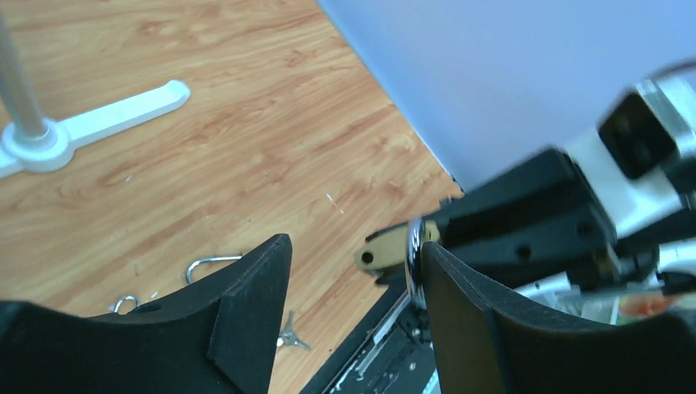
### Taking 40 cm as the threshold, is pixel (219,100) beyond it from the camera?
yes

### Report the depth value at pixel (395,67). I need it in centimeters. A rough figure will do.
82 cm

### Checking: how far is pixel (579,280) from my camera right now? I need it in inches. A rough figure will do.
8 in

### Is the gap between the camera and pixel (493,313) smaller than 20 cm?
yes

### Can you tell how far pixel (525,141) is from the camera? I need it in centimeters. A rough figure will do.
72 cm

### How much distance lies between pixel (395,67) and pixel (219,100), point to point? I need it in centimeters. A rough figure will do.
43 cm

